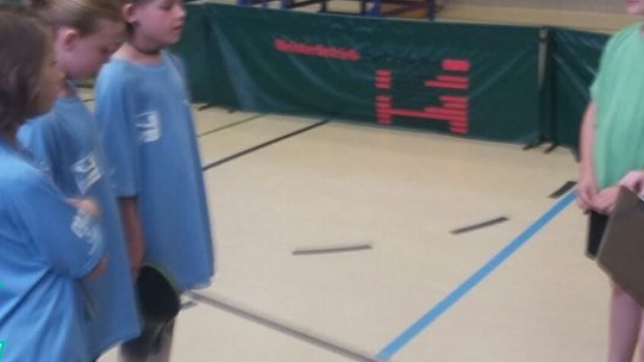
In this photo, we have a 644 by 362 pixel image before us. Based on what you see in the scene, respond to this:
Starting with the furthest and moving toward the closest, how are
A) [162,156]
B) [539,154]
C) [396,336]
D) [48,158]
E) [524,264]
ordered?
[539,154] → [524,264] → [396,336] → [162,156] → [48,158]

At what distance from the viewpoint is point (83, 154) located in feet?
7.24

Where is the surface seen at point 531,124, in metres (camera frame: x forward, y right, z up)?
(6.44, 1.44, 0.39)

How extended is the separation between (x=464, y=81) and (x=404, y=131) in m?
0.62

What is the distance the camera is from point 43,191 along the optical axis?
5.96 feet

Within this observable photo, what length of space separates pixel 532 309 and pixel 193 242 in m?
1.87

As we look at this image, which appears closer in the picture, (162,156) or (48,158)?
(48,158)

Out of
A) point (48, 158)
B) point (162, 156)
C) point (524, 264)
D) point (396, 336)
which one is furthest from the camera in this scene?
point (524, 264)

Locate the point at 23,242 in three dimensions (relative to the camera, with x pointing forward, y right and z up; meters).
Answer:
(1.86, -0.57, -0.12)

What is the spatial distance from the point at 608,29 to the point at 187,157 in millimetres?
8204

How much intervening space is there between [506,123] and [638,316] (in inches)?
141

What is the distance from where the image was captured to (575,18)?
33.9ft

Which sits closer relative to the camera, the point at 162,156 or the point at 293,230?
the point at 162,156

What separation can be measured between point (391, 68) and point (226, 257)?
2580 mm

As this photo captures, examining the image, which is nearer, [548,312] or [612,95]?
[612,95]

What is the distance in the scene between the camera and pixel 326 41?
7.03m

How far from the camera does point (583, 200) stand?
290cm

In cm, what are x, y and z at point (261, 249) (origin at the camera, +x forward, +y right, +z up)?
(480, -30, -34)

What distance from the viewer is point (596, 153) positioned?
2.86 m

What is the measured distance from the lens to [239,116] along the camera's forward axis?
7.55m

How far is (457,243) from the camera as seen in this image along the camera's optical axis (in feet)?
15.8

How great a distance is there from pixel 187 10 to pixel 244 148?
1676mm

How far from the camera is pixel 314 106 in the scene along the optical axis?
726 centimetres
